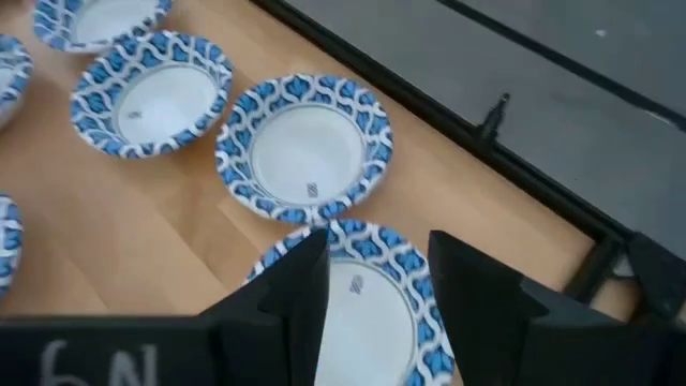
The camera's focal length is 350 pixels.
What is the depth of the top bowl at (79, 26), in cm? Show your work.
True size ~ 16.1 cm
Edge pixels: (34, 26), (154, 26)
Apparent size = 154 - 34 = 120 px
Distance from the camera = focal length * true size / apparent size = 350 * 16.1 / 120 = 47.0 cm
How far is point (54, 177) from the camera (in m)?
0.394
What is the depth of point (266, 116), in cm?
40.5
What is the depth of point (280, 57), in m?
0.470
